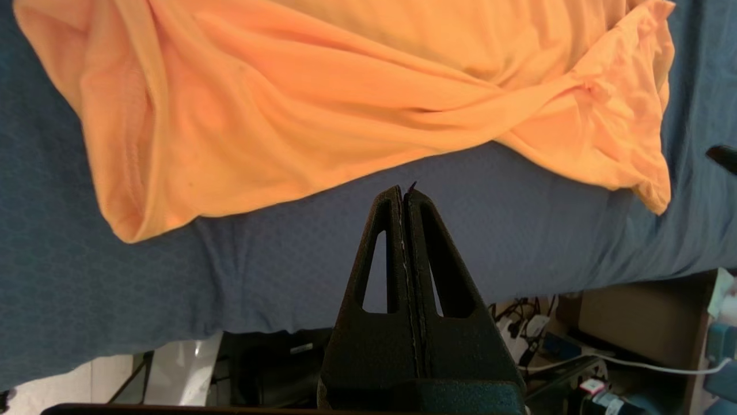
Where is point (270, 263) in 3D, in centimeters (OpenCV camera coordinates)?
(-6.3, 3.3, 24.1)

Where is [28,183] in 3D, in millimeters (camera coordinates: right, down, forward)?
(-144, -12, 157)

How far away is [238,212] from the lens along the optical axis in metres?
0.203

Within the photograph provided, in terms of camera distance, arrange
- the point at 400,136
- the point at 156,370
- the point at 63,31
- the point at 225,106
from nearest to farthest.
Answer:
1. the point at 63,31
2. the point at 225,106
3. the point at 400,136
4. the point at 156,370

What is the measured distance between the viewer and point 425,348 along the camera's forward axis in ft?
0.252

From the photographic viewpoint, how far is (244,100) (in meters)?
0.190

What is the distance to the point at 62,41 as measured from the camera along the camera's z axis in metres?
0.143

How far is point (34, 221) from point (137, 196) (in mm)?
44

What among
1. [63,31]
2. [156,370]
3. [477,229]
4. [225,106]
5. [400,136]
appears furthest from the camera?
[156,370]

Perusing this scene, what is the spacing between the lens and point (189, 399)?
21.30 inches

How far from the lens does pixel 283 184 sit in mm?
216

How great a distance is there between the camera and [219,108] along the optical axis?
0.185m

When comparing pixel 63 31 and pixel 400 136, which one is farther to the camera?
pixel 400 136

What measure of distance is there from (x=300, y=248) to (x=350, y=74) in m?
0.114

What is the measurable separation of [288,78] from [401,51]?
83mm

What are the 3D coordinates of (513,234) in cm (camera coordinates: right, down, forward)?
(14.4, 2.2, 37.8)

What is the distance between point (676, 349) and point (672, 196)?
908 mm

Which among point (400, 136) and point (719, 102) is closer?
point (400, 136)

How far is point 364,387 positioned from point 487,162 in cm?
30.0

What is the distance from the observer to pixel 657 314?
118.3 cm

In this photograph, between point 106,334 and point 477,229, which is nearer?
point 106,334

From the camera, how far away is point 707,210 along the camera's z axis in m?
0.620

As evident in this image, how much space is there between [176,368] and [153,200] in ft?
1.492
